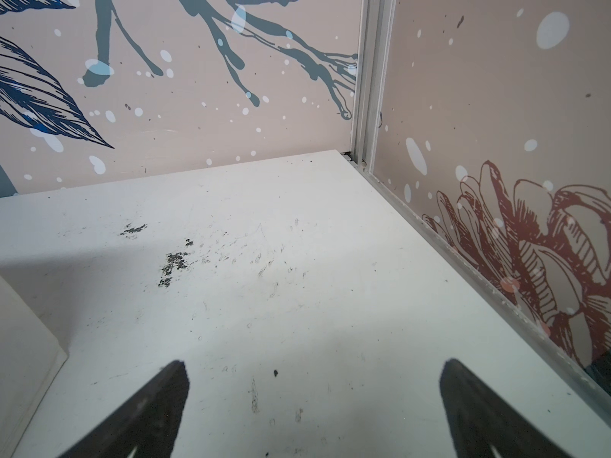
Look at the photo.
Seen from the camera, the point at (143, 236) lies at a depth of 31.7 cm.
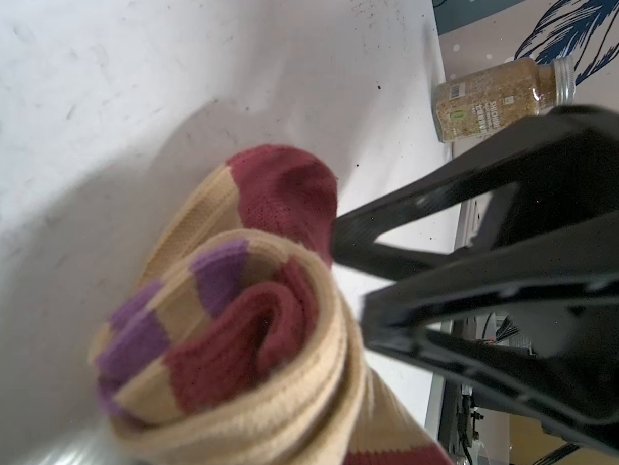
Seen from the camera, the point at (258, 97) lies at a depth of 12.5 cm.
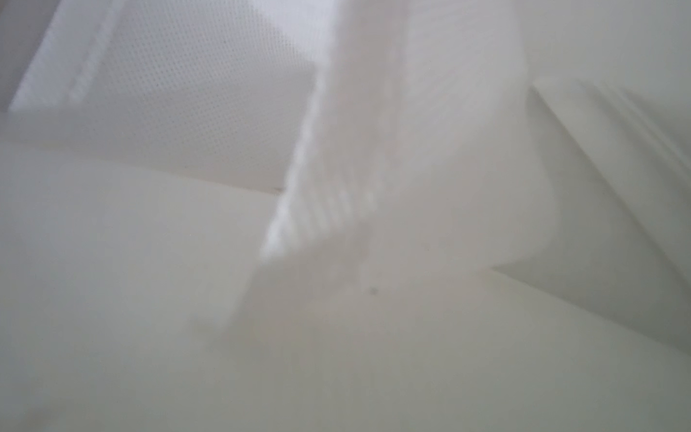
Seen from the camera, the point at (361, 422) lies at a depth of 7.1 cm.
